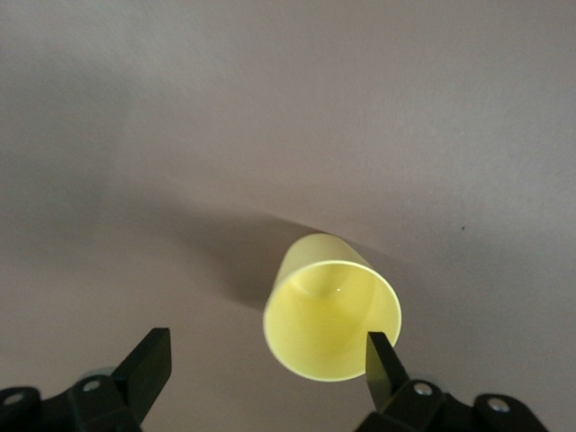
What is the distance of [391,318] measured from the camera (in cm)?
20.1

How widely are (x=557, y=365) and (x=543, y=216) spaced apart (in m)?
0.139

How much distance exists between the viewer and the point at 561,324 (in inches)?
11.41

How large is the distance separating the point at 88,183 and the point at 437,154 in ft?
0.839

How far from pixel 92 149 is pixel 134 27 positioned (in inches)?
3.48

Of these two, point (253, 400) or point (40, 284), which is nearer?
point (40, 284)

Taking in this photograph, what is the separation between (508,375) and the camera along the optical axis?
30.2cm

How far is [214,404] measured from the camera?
1.005 feet

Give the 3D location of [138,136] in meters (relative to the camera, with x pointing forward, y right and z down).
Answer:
(0.246, -0.108, -0.059)

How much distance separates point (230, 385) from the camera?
0.989 feet

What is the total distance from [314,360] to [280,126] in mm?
157

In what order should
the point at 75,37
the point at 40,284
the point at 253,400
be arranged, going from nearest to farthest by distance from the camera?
the point at 75,37, the point at 40,284, the point at 253,400

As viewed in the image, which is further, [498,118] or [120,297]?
[120,297]

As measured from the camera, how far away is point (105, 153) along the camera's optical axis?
24.9 cm

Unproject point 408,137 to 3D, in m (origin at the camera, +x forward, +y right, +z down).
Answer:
(0.249, 0.084, -0.059)

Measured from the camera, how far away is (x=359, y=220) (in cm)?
26.4

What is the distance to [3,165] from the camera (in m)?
0.250

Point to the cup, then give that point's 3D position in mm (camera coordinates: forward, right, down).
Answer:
(332, 307), at (264, 31, 66)
